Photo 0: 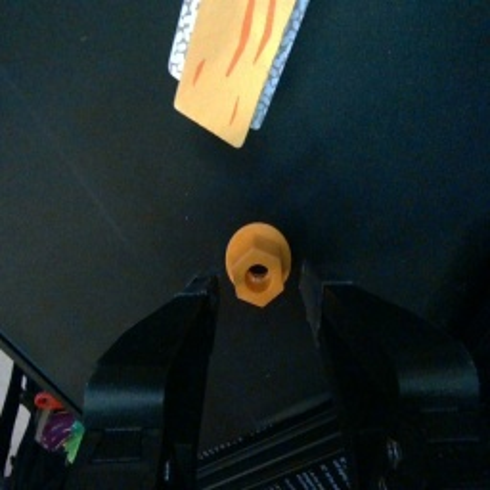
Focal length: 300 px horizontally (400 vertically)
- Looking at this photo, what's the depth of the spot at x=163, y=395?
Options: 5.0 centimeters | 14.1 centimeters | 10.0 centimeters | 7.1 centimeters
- 7.1 centimeters
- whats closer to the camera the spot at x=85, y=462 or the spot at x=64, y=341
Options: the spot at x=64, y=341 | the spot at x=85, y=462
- the spot at x=85, y=462
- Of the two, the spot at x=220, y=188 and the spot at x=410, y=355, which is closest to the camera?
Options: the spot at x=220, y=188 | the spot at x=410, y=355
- the spot at x=410, y=355
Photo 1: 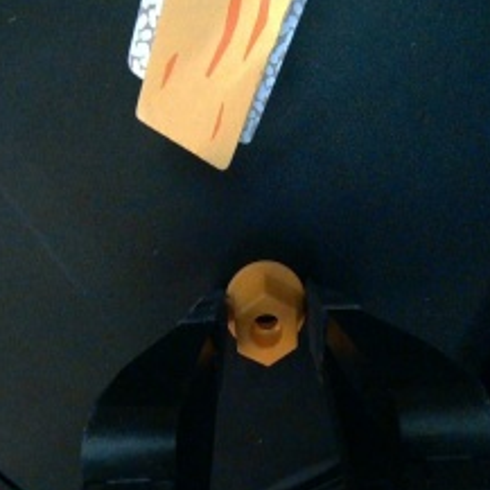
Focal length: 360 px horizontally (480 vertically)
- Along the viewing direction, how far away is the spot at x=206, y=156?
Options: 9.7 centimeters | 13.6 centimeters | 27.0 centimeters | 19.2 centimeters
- 9.7 centimeters
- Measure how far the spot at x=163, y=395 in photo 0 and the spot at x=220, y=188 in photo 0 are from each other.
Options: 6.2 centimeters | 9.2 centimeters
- 9.2 centimeters
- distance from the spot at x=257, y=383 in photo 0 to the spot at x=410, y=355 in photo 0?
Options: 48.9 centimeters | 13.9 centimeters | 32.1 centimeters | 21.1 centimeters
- 13.9 centimeters
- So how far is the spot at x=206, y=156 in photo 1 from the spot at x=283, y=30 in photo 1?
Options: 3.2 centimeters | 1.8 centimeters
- 3.2 centimeters
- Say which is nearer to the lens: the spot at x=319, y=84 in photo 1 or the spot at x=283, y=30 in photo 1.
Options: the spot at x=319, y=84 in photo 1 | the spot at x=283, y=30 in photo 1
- the spot at x=283, y=30 in photo 1
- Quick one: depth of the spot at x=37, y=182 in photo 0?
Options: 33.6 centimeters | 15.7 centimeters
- 15.7 centimeters
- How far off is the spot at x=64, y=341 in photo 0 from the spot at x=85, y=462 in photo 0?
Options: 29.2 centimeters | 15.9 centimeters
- 15.9 centimeters
